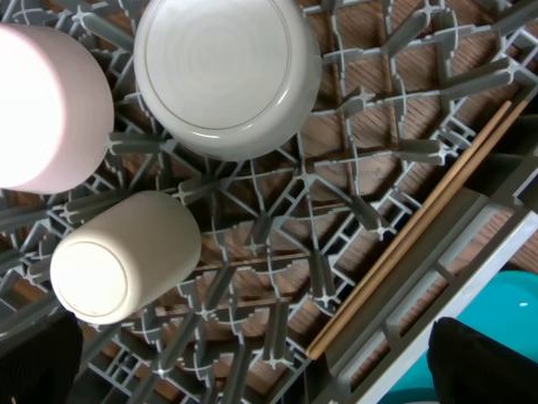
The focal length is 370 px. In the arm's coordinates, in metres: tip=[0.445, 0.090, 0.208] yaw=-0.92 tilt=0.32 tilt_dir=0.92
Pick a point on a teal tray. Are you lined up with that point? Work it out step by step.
Teal tray: at (522, 312)
Where the gripper would land: (277, 210)
Error right in the image: about 0.203 m
Error up in the image: about -0.080 m
Image right, in the arm's axes = (cos(yaw), sin(yaw)) = (cos(-0.92), sin(-0.92)) = (0.606, -0.796)
Image up, in the arm's axes = (-sin(yaw), cos(yaw)) = (0.796, 0.606)
Move = error right * image right + error up * image up = 0.203 * (0.606, -0.796) + (-0.080) * (0.796, 0.606) = (0.059, -0.210) m
New position = tip + move = (0.445, 0.090) + (0.059, -0.210) = (0.504, -0.120) m
Length of the move = sqrt(0.059^2 + (-0.210)^2) = 0.218 m
Lined up (within 0.02 m)? 0.218 >= 0.02, so no
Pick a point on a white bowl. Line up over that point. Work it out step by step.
White bowl: at (226, 52)
Where the gripper would land: (277, 210)
Error right in the image: about -0.026 m
Error up in the image: about 0.099 m
Image right, in the arm's axes = (cos(yaw), sin(yaw)) = (cos(-0.92), sin(-0.92)) = (0.606, -0.796)
Image up, in the arm's axes = (-sin(yaw), cos(yaw)) = (0.796, 0.606)
Move = error right * image right + error up * image up = -0.026 * (0.606, -0.796) + 0.099 * (0.796, 0.606) = (0.063, 0.081) m
New position = tip + move = (0.445, 0.090) + (0.063, 0.081) = (0.508, 0.171) m
Length of the move = sqrt(0.063^2 + 0.081^2) = 0.103 m
Lined up to begin with (within 0.02 m)? 0.103 >= 0.02, so no
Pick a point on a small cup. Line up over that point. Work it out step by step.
Small cup: at (129, 254)
Where the gripper would land: (277, 210)
Error right in the image: about -0.078 m
Error up in the image: about -0.011 m
Image right, in the arm's axes = (cos(yaw), sin(yaw)) = (cos(-0.92), sin(-0.92)) = (0.606, -0.796)
Image up, in the arm's axes = (-sin(yaw), cos(yaw)) = (0.796, 0.606)
Move = error right * image right + error up * image up = -0.078 * (0.606, -0.796) + (-0.011) * (0.796, 0.606) = (-0.056, 0.055) m
New position = tip + move = (0.445, 0.090) + (-0.056, 0.055) = (0.389, 0.145) m
Length of the move = sqrt((-0.056)^2 + 0.055^2) = 0.078 m
Lined up to begin with (within 0.02 m)? 0.078 >= 0.02, so no
